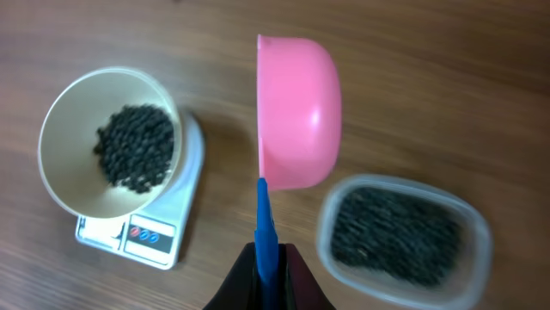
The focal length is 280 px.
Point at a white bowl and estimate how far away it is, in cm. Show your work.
Location: (115, 86)
Opposite edges: (110, 67), (110, 217)
Span in the image = 217 − 67 = 150 px
Physical span ≈ 16.7 cm
Distance from the camera = focal length × physical span ÷ span in the image = 280 × 16.7 ÷ 150 = 31.2 cm
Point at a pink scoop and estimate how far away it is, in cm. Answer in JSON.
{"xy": [298, 85], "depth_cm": 11.7}
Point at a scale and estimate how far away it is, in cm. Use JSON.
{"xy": [140, 236], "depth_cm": 37.1}
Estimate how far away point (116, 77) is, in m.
0.320
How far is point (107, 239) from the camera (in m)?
0.379
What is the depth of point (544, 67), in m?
0.351
